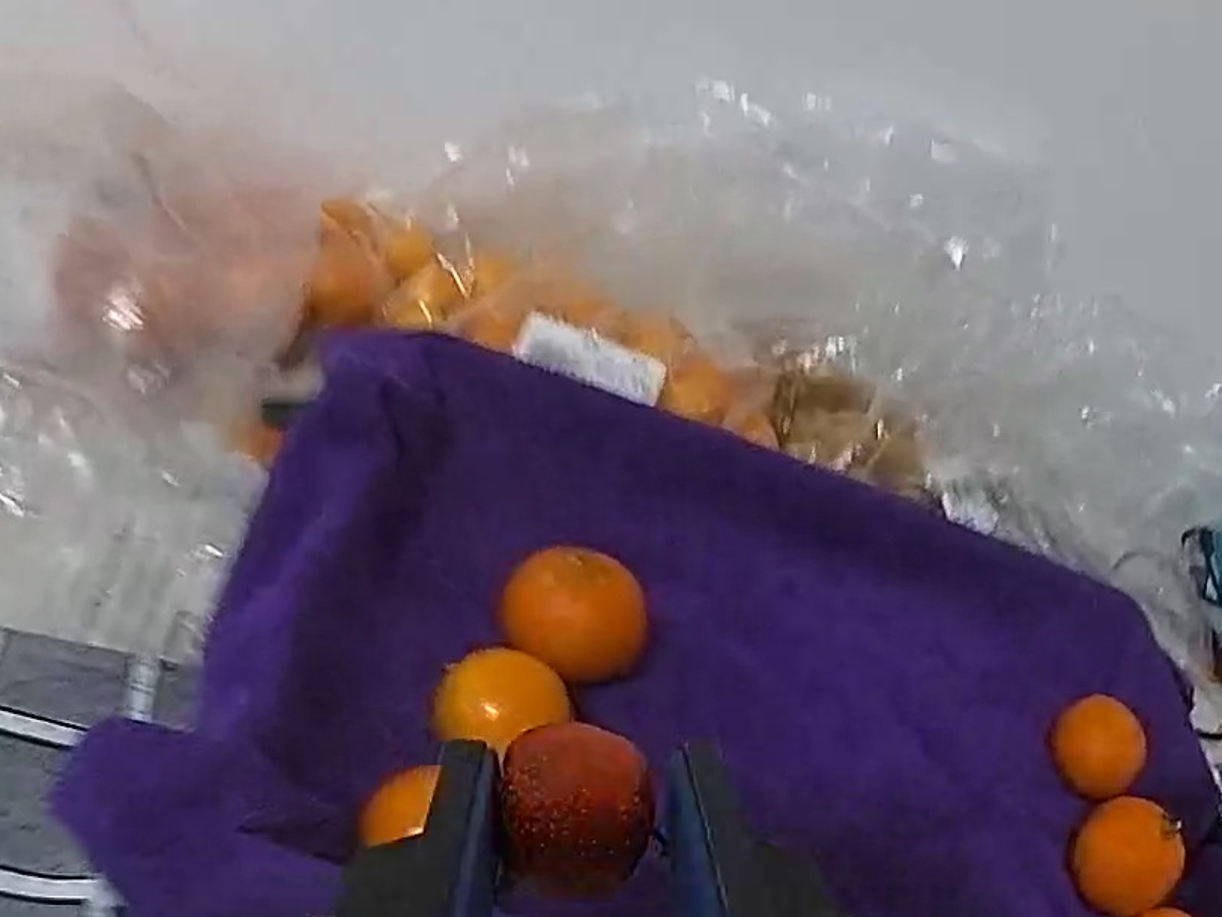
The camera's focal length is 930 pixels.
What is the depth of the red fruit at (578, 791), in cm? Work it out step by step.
Actual span ≈ 2.2 cm
Edges: (568, 893), (585, 723)
Span in pixels = sqrt((585 - 568)^2 + (893 - 723)^2) = 171 px
Distance = focal length * actual span / span in pixels = 930 * 2.2 / 171 = 12.0 cm
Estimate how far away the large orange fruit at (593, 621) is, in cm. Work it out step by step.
Actual span ≈ 4.2 cm
Edges: (516, 570), (641, 653)
Span in pixels = sqrt((641 - 516)^2 + (653 - 570)^2) = 150 px
Distance = focal length * actual span / span in pixels = 930 * 4.2 / 150 = 26.0 cm
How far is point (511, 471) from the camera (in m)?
0.316
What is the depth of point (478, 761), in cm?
10.9
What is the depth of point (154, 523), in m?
0.249
